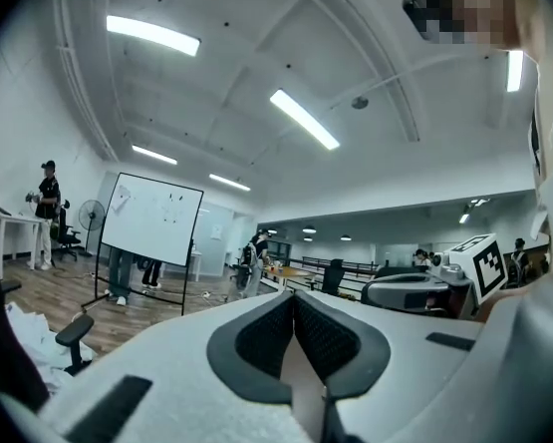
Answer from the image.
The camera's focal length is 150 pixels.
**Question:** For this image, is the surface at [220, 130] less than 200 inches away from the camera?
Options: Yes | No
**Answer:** Yes

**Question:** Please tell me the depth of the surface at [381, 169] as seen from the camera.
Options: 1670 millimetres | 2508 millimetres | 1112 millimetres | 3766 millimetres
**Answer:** 2508 millimetres

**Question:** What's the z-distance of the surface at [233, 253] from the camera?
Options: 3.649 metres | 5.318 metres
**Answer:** 5.318 metres

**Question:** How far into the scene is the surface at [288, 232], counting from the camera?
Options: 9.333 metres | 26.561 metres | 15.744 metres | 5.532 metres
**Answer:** 5.532 metres

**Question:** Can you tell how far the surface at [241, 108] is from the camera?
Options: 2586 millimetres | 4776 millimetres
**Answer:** 2586 millimetres

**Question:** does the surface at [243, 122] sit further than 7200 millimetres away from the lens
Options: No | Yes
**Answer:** No

